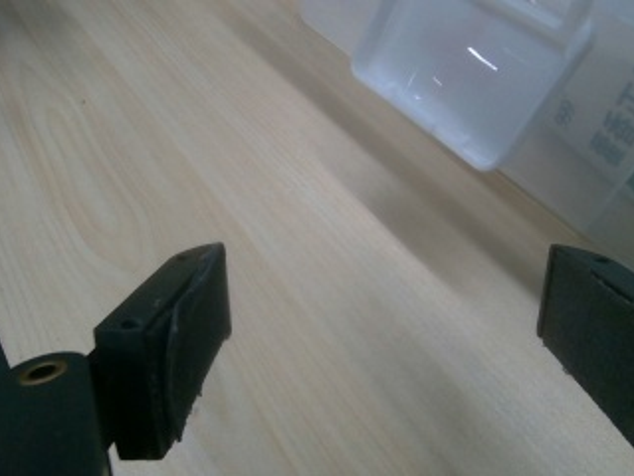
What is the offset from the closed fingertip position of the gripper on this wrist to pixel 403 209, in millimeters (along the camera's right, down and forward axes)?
(22, -19, 73)

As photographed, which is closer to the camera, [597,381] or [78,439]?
[78,439]

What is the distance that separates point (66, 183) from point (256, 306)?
0.412 feet

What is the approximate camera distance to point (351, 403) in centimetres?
15.3

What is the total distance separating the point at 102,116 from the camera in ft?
0.801

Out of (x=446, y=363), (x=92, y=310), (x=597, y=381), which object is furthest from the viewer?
(x=92, y=310)

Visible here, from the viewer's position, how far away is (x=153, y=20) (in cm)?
27.7

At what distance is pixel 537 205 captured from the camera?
176 millimetres

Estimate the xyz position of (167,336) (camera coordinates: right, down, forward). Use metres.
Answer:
(-0.024, 0.016, 0.070)

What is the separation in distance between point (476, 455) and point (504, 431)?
0.012 m

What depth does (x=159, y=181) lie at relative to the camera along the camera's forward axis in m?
0.215

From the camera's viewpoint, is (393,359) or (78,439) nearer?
(78,439)

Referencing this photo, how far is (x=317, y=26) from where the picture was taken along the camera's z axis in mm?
250

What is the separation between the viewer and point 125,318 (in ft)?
0.223

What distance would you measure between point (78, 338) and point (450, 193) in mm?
168

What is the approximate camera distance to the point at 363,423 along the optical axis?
14.9 cm

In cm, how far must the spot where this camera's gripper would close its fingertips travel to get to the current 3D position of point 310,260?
7.2

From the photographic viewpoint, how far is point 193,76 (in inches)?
9.73

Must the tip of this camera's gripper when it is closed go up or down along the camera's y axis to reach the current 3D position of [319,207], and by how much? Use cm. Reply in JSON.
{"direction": "up", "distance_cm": 2.0}

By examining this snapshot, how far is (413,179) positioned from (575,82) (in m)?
0.074

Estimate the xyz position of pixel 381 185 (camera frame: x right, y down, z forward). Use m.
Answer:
(0.029, -0.024, 0.193)

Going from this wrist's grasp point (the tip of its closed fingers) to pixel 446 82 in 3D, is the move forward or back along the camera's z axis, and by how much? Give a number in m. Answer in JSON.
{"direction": "forward", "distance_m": 0.023}

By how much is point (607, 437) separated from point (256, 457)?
0.384ft

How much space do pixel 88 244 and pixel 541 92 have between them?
195 mm

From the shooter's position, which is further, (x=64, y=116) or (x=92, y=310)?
(x=64, y=116)

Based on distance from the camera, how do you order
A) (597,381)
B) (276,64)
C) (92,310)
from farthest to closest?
(276,64) > (92,310) > (597,381)

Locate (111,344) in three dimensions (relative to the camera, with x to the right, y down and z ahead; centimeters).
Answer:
(-3.0, 1.6, 6.5)
